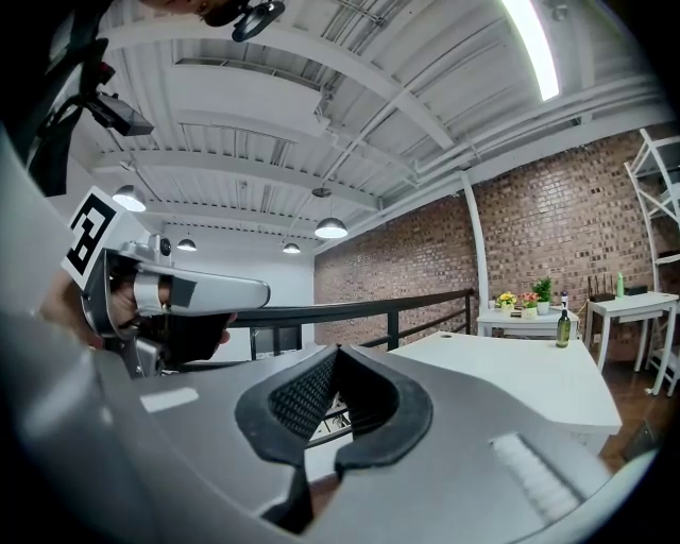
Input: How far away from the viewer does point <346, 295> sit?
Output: Roughly 419.7 centimeters.
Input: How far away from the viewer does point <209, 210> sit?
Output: Roughly 305.0 centimeters.
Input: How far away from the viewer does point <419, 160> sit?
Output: Roughly 202.8 centimeters.
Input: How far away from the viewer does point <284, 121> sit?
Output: Roughly 117.0 centimeters.
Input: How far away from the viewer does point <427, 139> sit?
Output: Roughly 161.8 centimeters.
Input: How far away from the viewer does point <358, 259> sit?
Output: Roughly 383.2 centimeters.
